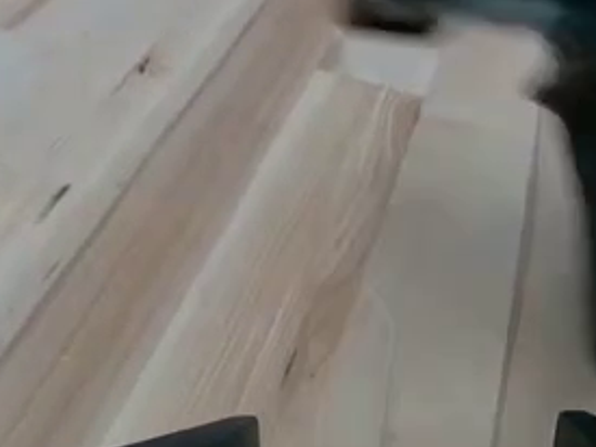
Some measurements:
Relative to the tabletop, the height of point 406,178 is 0.0 centimetres.
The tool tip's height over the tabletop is 5.3 centimetres.
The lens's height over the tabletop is 14.7 centimetres.
